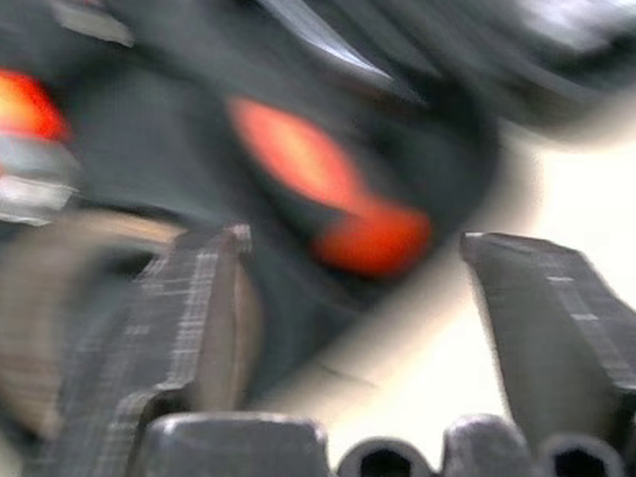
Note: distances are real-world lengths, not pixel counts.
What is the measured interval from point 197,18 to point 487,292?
111mm

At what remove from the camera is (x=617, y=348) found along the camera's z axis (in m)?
0.07

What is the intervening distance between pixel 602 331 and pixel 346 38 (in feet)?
0.42

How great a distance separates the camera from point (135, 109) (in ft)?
0.53

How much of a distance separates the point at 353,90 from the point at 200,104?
1.58 inches

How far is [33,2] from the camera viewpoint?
171mm

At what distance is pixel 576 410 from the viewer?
0.07 meters

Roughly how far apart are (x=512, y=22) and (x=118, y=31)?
10.7 centimetres

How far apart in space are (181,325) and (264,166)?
8.9cm

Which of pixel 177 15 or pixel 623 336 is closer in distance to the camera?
pixel 623 336

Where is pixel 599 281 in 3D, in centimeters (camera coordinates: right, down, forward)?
(3.4, 0.5, 7.7)

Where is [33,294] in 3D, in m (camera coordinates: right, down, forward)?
(-0.064, 0.013, 0.146)

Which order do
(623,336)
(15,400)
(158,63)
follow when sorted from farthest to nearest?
(158,63) → (15,400) → (623,336)

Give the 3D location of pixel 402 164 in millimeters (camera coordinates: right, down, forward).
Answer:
(21, -18, 161)

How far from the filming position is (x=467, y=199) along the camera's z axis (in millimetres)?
151

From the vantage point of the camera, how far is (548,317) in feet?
0.25

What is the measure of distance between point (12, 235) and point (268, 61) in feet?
0.25

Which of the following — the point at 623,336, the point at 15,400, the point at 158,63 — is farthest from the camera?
the point at 158,63

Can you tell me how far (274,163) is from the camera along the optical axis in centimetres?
15.4

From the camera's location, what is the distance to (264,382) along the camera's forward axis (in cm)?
13.6

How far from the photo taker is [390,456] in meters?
0.06

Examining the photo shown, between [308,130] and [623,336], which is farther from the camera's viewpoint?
[308,130]
